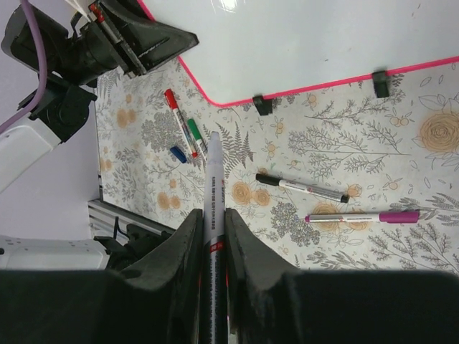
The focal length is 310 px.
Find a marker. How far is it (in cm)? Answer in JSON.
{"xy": [336, 196], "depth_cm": 41.1}
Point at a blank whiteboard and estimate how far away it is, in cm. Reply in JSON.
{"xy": [281, 48], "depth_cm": 37.1}
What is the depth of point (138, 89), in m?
0.663
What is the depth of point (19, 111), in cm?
41.2
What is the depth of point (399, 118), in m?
0.354
